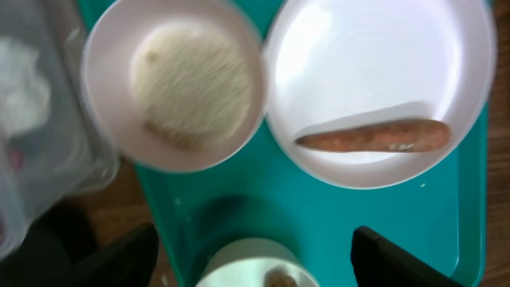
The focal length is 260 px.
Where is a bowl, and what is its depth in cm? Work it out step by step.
Pixel: (133, 18)
Opposite edges: (82, 86), (264, 86)
Span in pixels = 264 - 82 = 182 px
Real span ≈ 11.8 cm
Distance = focal length · real span / span in pixels = 260 · 11.8 / 182 = 16.9 cm
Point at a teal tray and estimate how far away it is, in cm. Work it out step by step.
Pixel: (253, 198)
Opposite edges: (147, 199), (485, 197)
Span in pixels = √((485 - 147)² + (199 - 197)²) = 338 px
Real span ≈ 31.6 cm
Distance = focal length · real span / span in pixels = 260 · 31.6 / 338 = 24.3 cm
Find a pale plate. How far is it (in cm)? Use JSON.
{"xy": [376, 60], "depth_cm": 21.8}
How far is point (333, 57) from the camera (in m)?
0.215
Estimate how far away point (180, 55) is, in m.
0.199
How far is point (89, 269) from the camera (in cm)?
6.0
